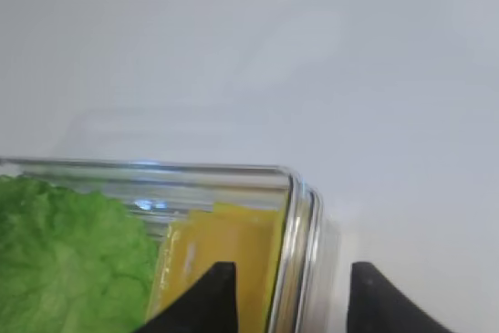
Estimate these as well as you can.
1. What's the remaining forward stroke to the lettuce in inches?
4.7 inches
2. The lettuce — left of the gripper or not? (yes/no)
Yes
